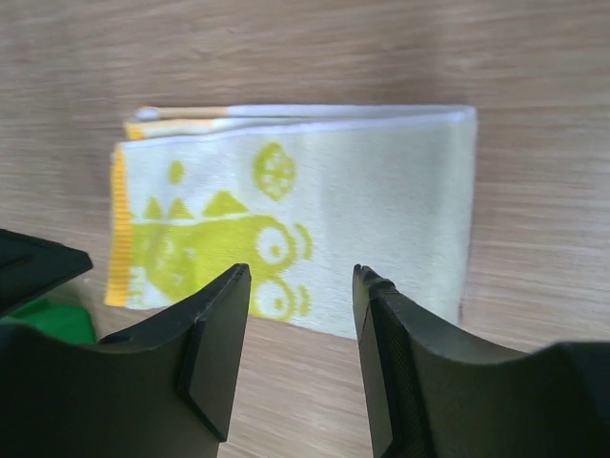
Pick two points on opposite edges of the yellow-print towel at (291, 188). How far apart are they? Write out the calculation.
Real size ≈ 13.4 cm
Edges: (287, 321), (295, 105)
Size in the image = √((295 − 287)² + (321 − 105)²) = 216 px
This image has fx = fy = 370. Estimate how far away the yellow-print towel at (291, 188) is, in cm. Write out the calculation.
Distance from the camera = focal length × real size ÷ size in the image = 370 × 13.4 ÷ 216 = 23.0 cm
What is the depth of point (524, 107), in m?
0.169
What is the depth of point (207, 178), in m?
0.240
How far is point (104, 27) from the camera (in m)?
0.263
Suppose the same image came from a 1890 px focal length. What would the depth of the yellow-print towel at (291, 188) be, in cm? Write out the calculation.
Distance from the camera = focal length × real size ÷ size in the image = 1890 × 13.4 ÷ 216 = 117.2 cm
